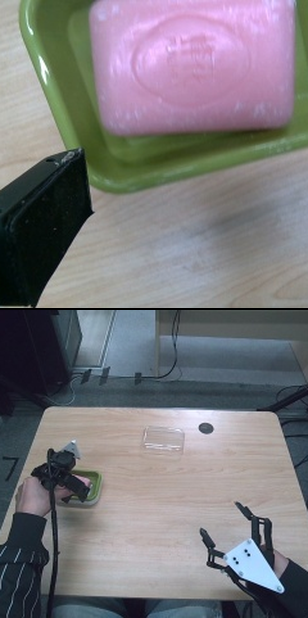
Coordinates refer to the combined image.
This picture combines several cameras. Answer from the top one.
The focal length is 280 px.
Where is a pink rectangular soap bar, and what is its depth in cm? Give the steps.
Location: (194, 63)
Edge pixels: (94, 68), (293, 68)
Apparent size = 293 − 94 = 199 px
Physical size ≈ 7.4 cm
Depth = focal length × physical size / apparent size = 280 × 7.4 / 199 = 10.4 cm
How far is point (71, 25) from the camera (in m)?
0.123
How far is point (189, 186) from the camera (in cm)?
15.6
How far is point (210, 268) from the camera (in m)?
0.167
